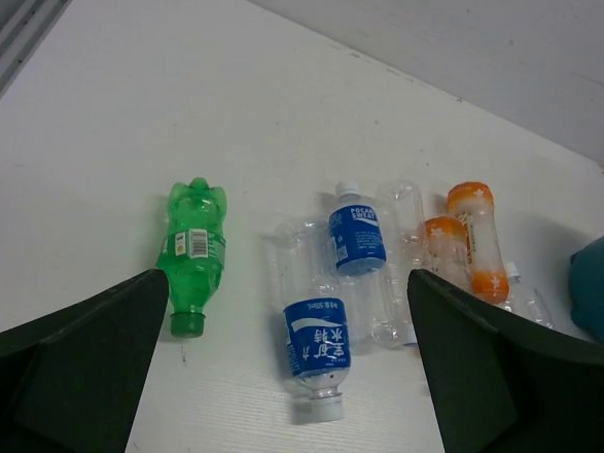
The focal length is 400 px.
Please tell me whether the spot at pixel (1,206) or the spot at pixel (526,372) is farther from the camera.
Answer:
spot at pixel (1,206)
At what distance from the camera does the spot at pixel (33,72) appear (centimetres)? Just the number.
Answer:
46.0
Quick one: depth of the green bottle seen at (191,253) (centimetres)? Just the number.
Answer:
37.1
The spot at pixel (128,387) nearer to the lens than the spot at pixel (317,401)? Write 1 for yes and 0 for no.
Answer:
1
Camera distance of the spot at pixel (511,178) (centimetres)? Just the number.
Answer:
72.5
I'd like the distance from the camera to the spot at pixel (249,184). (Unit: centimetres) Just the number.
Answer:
50.4
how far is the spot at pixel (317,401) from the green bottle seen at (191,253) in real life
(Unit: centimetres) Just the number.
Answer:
18.2
